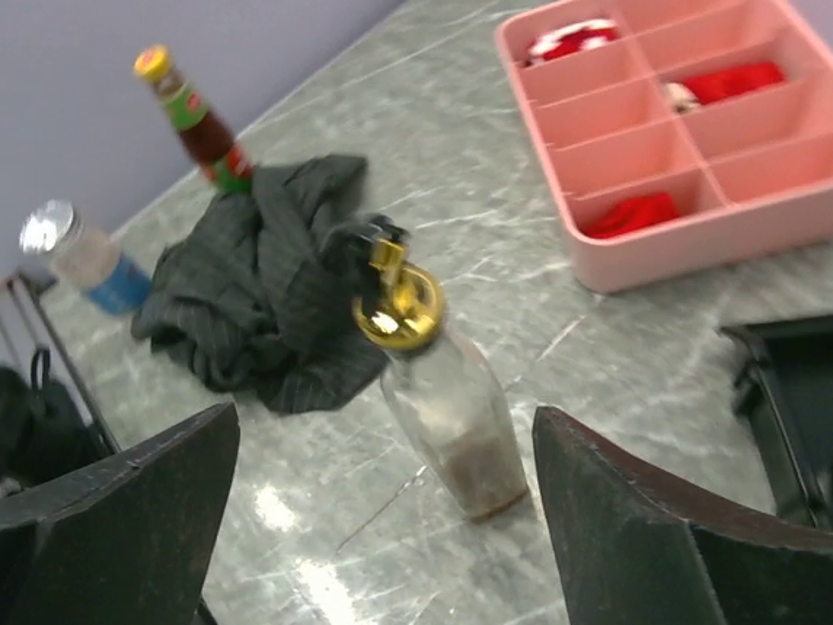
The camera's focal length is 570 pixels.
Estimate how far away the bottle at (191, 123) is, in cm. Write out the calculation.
True size ~ 4.0 cm
Edge pixels: (178, 133), (212, 110)
Apparent size = sqrt((212 - 178)**2 + (133 - 110)**2) = 41 px
Distance from the camera = focal length * true size / apparent size = 570 * 4.0 / 41 = 55.6 cm
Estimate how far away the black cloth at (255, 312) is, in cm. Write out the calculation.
True size ~ 18.9 cm
Edge pixels: (244, 196), (264, 403)
Apparent size = sqrt((264 - 244)**2 + (403 - 196)**2) = 208 px
Distance from the camera = focal length * true size / apparent size = 570 * 18.9 / 208 = 51.8 cm
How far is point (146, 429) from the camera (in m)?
0.560
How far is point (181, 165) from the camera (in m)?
0.767
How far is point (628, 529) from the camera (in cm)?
8.3
